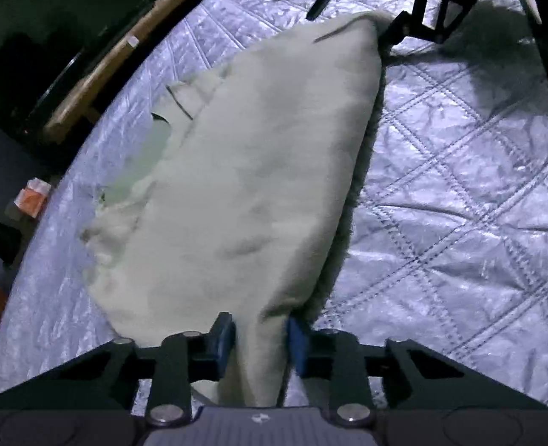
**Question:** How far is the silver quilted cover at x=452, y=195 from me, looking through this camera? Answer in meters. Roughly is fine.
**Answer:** 0.15

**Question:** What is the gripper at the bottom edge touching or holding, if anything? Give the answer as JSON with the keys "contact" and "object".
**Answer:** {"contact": true, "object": "pale fabric"}

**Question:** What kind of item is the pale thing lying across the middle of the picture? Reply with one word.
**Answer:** Cloth

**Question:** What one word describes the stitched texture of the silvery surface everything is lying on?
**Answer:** Quilted

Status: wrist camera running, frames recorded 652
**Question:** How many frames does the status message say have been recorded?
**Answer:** 652 frames

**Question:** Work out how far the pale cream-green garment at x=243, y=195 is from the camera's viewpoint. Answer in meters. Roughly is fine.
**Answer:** 0.19

